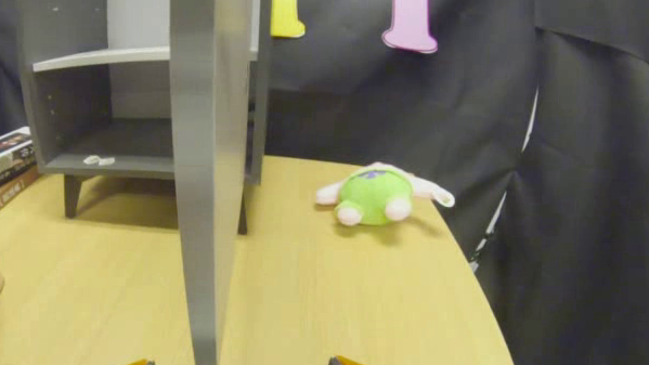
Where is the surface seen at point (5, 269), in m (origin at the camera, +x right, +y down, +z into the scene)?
(-0.454, 0.128, 0.327)

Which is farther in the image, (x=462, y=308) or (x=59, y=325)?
(x=462, y=308)

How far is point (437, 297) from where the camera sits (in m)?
0.461

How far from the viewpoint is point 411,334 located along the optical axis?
0.390m

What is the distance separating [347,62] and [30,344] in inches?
34.47

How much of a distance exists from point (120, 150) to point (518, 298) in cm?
111.2

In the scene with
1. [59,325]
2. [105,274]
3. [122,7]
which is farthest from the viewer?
[122,7]

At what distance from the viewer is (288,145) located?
2.891 feet

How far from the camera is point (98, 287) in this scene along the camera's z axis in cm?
35.3

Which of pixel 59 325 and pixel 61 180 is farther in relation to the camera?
pixel 61 180

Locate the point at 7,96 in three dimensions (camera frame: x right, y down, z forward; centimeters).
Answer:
(-90.0, -35.3, 68.4)

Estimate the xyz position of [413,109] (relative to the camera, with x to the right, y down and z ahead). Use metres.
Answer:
(0.240, -0.218, 0.881)

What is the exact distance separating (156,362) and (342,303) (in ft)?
0.799

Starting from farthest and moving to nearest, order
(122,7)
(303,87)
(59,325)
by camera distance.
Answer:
(303,87)
(122,7)
(59,325)

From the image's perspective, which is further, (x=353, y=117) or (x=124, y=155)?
(x=353, y=117)

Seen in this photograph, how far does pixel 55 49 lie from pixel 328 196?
21.06 inches

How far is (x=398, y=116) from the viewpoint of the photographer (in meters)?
0.885

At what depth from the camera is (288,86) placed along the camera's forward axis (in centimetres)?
81.3

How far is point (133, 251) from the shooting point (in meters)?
0.430

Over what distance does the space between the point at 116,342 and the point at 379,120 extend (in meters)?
0.796

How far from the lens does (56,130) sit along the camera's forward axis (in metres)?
0.418

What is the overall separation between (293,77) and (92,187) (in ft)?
1.755

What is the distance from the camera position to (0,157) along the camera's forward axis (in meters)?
0.440
